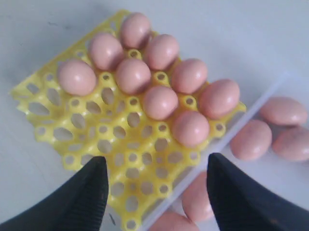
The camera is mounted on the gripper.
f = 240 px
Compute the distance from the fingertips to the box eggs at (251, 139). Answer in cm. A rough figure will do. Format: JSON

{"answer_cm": 19}

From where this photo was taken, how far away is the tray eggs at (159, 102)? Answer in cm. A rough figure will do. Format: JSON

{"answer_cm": 26}

